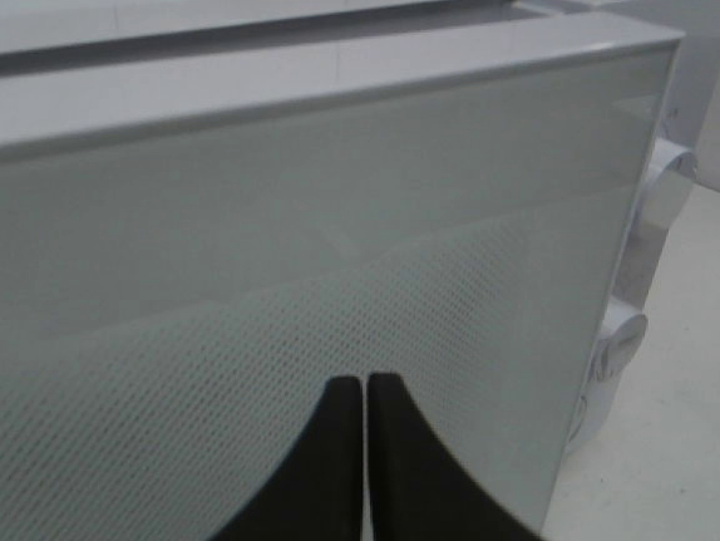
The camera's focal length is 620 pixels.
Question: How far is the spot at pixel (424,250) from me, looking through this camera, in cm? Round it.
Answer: The depth is 15 centimetres.

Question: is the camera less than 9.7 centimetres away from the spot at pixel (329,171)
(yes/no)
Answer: No

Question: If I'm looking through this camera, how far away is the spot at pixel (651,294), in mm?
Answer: 490 millimetres, roughly.

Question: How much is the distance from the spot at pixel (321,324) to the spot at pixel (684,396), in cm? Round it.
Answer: I'd say 33 centimetres.

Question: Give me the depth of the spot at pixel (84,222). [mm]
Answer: It's about 108 millimetres away.

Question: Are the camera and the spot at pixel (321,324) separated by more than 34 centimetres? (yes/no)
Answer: No

